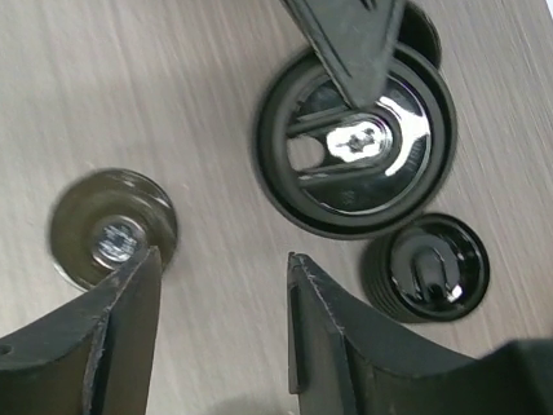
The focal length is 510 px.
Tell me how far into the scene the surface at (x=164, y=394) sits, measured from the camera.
420 millimetres.
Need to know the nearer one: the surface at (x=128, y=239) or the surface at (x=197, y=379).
The surface at (x=128, y=239).
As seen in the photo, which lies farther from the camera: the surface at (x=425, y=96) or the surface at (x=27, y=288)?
The surface at (x=27, y=288).
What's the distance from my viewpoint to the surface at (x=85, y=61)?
441 millimetres.
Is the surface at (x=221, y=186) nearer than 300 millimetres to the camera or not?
No.
